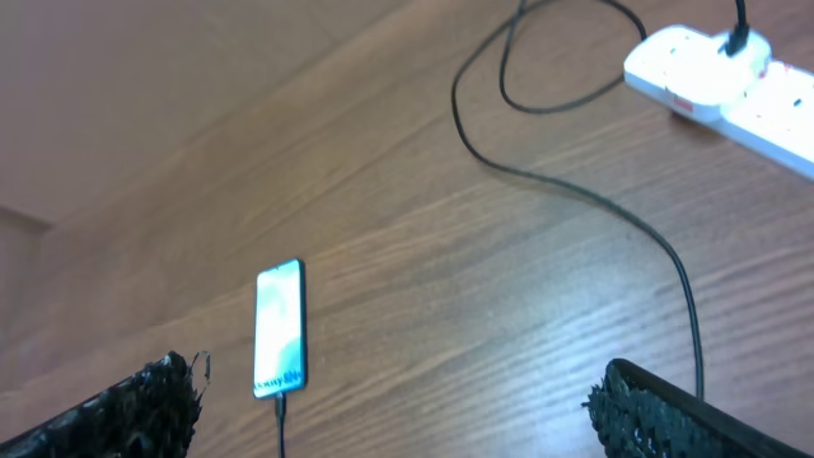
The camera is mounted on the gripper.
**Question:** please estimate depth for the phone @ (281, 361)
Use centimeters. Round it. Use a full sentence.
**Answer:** The range from the camera to the phone @ (281, 361) is 48 centimeters.

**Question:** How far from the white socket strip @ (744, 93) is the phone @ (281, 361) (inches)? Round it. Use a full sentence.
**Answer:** The real-world distance between the phone @ (281, 361) and the white socket strip @ (744, 93) is approximately 20 inches.

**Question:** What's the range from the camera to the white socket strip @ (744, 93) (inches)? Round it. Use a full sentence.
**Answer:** Measured from the camera, the white socket strip @ (744, 93) is 13 inches away.

